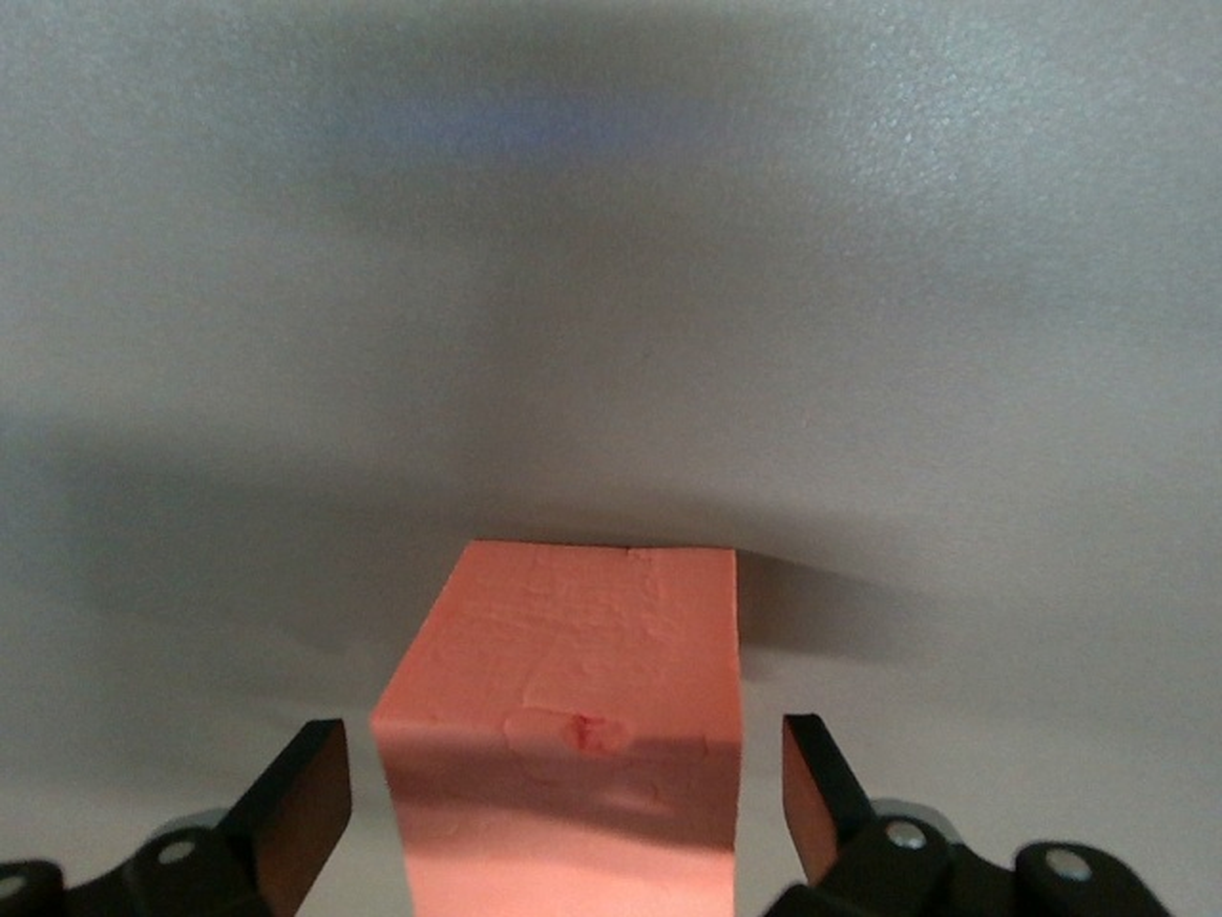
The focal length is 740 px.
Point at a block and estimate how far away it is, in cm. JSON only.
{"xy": [558, 717], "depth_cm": 12.3}
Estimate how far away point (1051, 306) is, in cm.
14.0
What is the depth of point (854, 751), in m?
0.190
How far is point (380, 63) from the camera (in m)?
0.135
